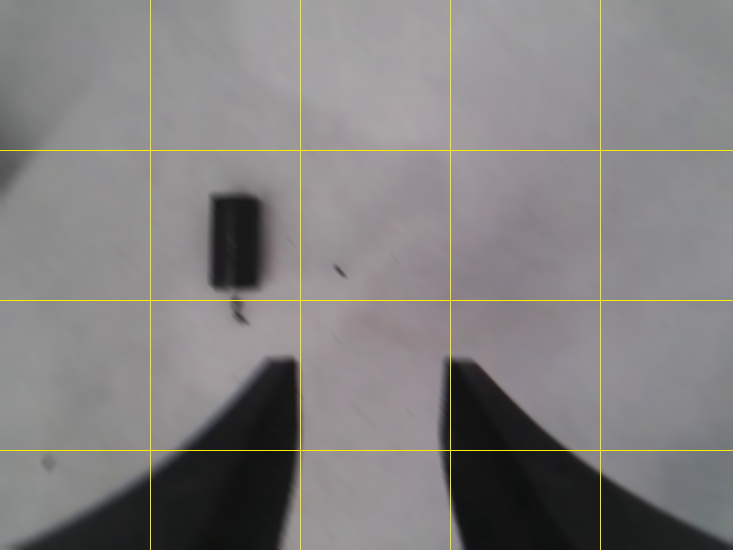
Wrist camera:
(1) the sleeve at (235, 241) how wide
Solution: 0.8 in
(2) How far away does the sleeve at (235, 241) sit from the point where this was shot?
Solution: 8.9 in
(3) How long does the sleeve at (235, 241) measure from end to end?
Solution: 1.5 in
